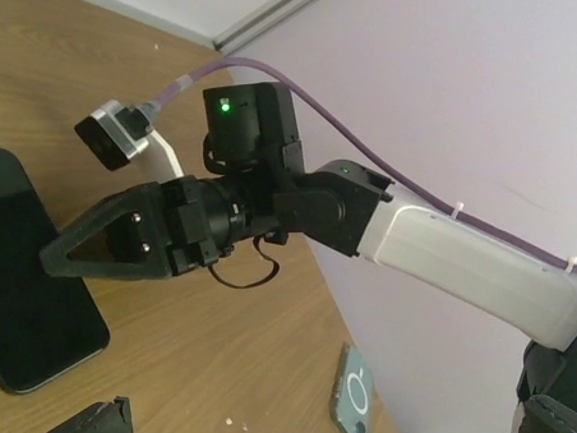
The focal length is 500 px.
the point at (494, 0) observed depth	684 mm
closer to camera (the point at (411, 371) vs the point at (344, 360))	the point at (344, 360)
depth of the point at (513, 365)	730 mm
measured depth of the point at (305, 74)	794 mm
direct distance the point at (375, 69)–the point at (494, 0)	183 mm
